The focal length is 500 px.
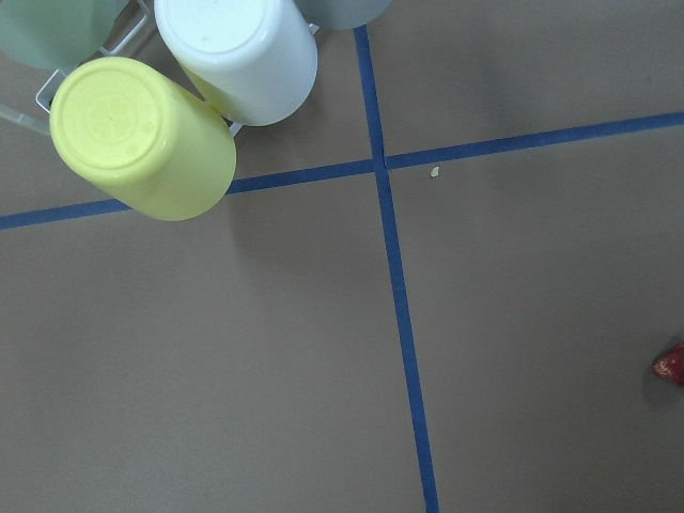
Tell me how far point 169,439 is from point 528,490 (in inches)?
10.58

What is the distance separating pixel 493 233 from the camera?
36.7 centimetres

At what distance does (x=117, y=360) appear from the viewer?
0.373 meters

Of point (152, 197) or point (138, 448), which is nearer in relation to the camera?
point (152, 197)

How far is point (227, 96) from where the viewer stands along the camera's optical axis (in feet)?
0.831

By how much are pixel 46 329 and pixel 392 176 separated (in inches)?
11.21

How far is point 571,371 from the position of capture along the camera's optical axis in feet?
1.197

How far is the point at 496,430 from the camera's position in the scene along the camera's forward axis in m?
0.366

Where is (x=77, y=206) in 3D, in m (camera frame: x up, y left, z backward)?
(0.040, 0.200, -0.374)

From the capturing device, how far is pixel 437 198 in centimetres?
36.8

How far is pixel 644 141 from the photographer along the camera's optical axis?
36.4 cm

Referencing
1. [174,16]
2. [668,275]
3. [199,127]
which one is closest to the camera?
[174,16]

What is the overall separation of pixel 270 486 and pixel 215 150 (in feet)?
0.824

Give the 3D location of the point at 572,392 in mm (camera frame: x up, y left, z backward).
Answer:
(-98, -169, -365)

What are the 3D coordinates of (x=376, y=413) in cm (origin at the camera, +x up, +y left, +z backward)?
(-11.4, -2.5, -36.8)

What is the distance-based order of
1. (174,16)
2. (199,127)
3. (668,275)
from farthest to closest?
(668,275)
(199,127)
(174,16)

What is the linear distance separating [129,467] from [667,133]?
470 millimetres

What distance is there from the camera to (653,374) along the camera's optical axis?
36.3cm

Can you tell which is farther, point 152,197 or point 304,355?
point 304,355

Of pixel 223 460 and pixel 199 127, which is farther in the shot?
pixel 223 460

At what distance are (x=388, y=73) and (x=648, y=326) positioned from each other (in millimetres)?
267

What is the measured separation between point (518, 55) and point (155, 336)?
0.342 m

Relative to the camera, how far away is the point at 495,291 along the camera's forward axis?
36.6 centimetres
